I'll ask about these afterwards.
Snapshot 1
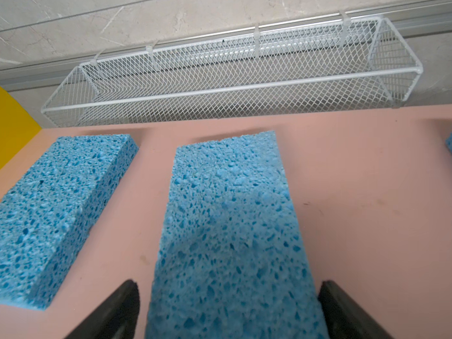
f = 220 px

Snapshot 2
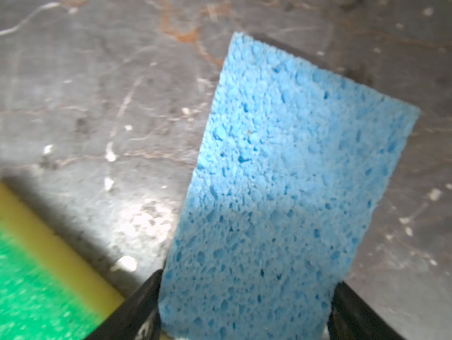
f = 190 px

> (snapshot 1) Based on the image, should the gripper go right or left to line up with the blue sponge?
left
